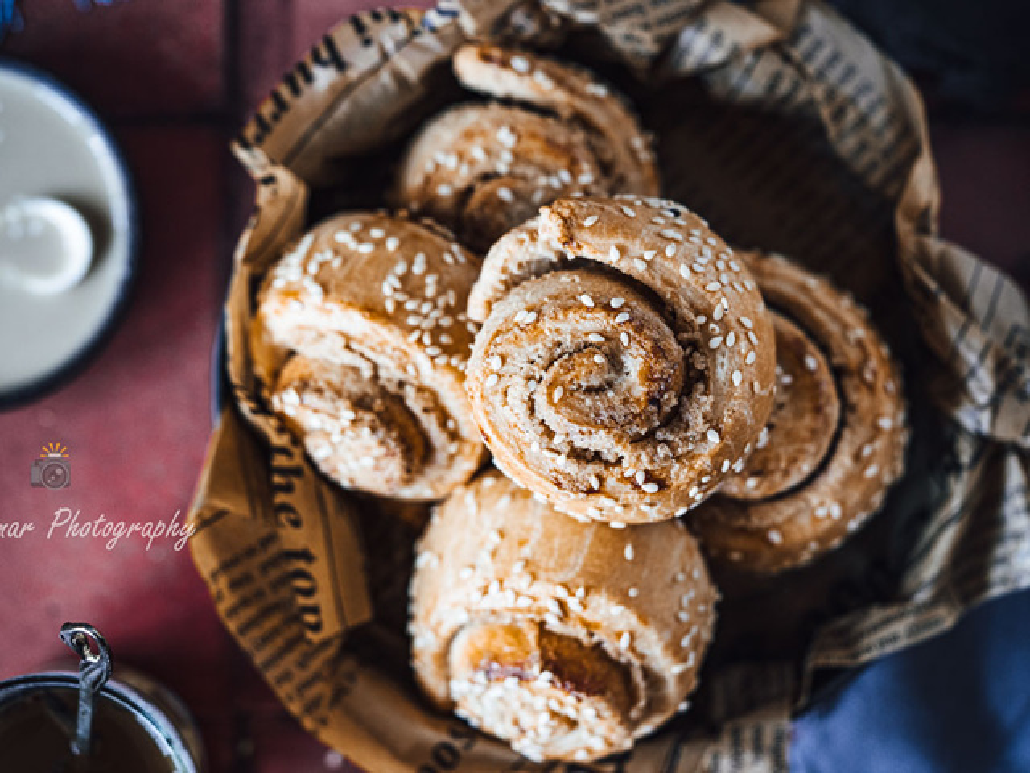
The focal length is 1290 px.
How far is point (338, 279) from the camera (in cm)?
30.2
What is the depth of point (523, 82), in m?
0.322
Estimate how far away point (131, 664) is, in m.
0.364
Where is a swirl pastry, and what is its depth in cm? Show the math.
Pixel: (620, 358)
Opposite edges: (578, 200), (662, 519)
Apparent span = √((662 − 578)² + (519 − 200)²) = 330 px
True span ≈ 7.0 cm
Depth = focal length × true span / apparent span = 1290 × 7.0 / 330 = 27.4 cm
